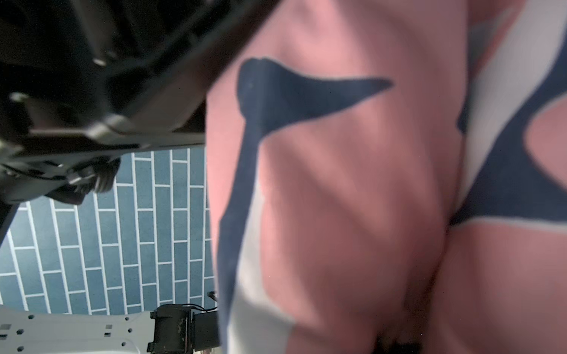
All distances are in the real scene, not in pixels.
**Question:** how far the point at (289, 104) from the point at (32, 37)
**Answer:** 65 millimeters.

**Question:** how far away is the point at (96, 231) from the camera in this shot
**Answer:** 657 millimeters.

**Question:** What depth would a depth sensor at the camera report for the point at (289, 104)?
**Answer:** 54 millimeters.

**Question:** Which of the point at (126, 129) or the point at (166, 277) is the shorter distance from the camera?
**Answer:** The point at (126, 129).

**Question:** Relative to the camera, is the point at (518, 145) farther off than the point at (32, 37)? (yes/no)
**Answer:** No.

**Question:** Can you tell how far the point at (222, 288) is from the camera?
**Answer:** 63 millimeters.

